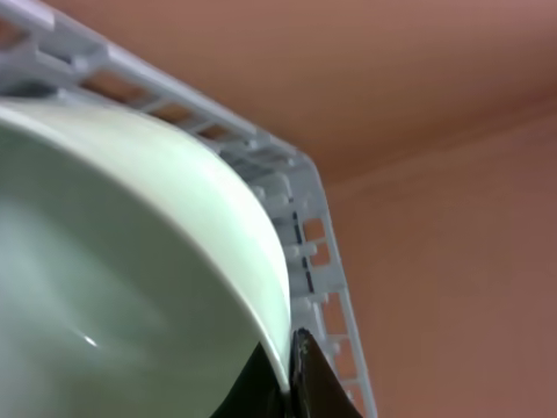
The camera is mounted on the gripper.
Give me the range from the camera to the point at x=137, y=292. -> 132 millimetres.
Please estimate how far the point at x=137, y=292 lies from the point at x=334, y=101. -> 309 millimetres.
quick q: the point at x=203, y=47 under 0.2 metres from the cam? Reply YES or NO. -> NO.
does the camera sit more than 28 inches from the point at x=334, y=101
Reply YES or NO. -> NO.
